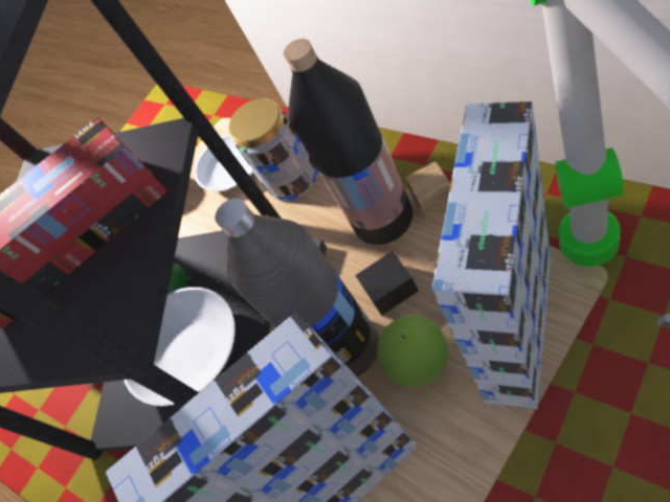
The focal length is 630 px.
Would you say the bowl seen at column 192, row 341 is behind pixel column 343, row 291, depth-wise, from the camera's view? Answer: Yes.
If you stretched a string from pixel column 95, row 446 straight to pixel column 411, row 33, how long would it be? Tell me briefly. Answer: Just about 32.5 inches.
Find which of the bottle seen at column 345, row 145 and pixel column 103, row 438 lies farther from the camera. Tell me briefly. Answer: I'd go with pixel column 103, row 438.
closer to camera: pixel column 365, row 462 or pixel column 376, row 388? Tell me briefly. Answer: Pixel column 365, row 462 is in front.
